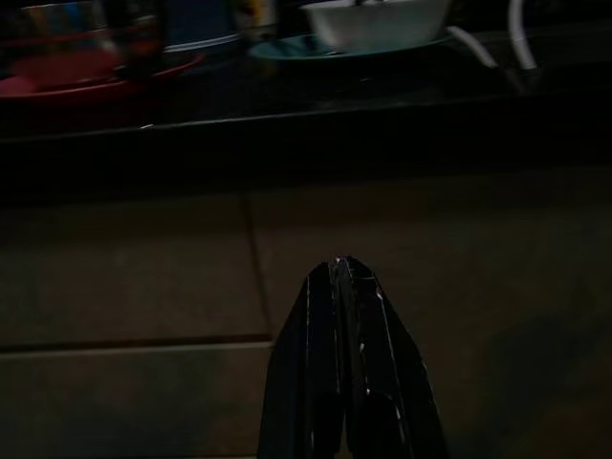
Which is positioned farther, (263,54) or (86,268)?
(263,54)

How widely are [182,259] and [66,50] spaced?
204mm

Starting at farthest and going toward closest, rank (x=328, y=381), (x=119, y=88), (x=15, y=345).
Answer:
(x=15, y=345), (x=119, y=88), (x=328, y=381)

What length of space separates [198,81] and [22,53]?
5.76 inches

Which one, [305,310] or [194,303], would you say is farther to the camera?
[194,303]

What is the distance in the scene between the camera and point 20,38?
1.032ft

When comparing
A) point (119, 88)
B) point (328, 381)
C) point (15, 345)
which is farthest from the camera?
point (15, 345)

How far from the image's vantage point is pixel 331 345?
75 mm

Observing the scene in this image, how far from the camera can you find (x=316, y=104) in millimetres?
276

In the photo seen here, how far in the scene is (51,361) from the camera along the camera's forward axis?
430 mm

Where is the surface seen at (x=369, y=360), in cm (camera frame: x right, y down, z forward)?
(1.0, 2.5, 7.0)

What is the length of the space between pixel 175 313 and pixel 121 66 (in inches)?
9.52

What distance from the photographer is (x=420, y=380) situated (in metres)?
0.069

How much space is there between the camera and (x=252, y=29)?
0.682 m

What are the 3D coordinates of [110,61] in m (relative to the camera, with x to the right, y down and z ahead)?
(-0.184, -0.146, 0.347)

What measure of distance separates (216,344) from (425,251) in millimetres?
239

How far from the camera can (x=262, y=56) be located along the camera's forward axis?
1.244 ft

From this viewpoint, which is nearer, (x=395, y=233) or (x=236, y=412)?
(x=395, y=233)

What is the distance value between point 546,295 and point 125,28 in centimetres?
46.4

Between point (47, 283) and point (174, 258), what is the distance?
0.135 meters

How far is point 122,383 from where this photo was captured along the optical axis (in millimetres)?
449

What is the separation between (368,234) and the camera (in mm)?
337

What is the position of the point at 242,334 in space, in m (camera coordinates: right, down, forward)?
(-0.074, 0.116, 0.404)
